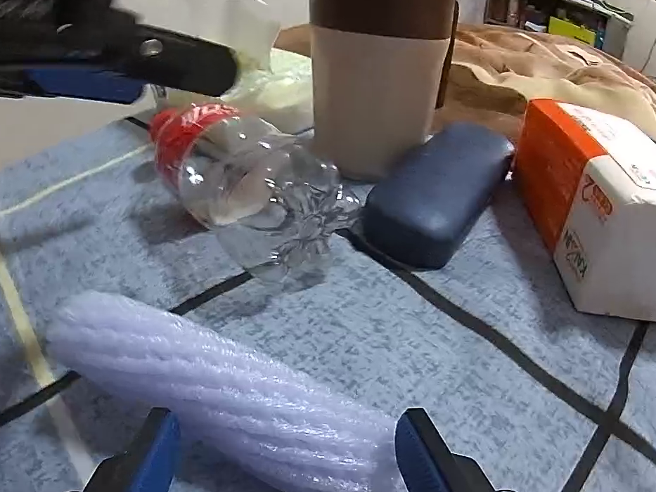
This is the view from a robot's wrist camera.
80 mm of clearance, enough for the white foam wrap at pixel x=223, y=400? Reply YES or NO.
YES.

